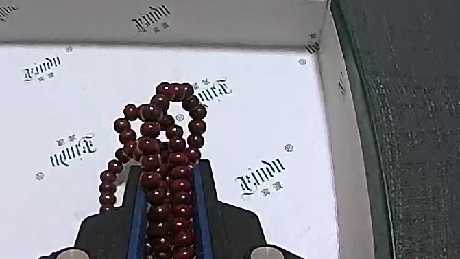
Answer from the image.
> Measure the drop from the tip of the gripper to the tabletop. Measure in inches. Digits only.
0.6
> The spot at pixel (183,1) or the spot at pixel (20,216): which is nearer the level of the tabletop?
spot at pixel (20,216)
